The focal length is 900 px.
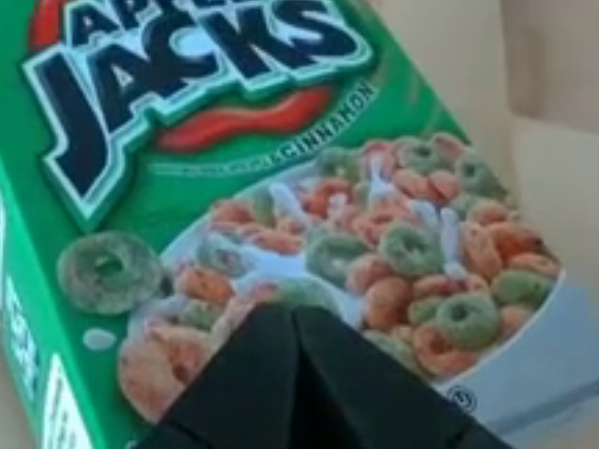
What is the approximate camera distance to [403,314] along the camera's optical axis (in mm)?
123

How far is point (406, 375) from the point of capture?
0.285ft

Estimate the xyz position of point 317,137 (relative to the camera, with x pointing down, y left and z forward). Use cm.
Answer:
(-1.3, -0.2, 13.8)

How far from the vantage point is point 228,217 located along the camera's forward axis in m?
0.125

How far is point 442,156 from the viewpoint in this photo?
142 mm

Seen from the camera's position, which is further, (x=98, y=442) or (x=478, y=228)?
(x=478, y=228)

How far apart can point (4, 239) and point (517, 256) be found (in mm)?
74

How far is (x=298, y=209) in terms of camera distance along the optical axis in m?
0.129

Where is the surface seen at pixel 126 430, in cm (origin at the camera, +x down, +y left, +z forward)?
(2.4, 2.0, 10.3)

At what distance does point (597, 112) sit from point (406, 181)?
0.433ft

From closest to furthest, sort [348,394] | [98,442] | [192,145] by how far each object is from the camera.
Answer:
1. [348,394]
2. [98,442]
3. [192,145]

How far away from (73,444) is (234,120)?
5.3 cm

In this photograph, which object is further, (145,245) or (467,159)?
(467,159)

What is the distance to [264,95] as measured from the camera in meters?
0.140

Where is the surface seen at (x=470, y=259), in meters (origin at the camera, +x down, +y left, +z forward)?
(0.005, -0.024, 0.131)

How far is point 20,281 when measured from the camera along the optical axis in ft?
0.402

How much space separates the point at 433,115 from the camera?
5.79 inches

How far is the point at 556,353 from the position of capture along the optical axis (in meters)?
0.128

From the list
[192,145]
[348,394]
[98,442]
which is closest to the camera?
[348,394]

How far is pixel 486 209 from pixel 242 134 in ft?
0.125

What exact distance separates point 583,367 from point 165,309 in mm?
59

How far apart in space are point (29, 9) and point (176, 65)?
0.026 meters
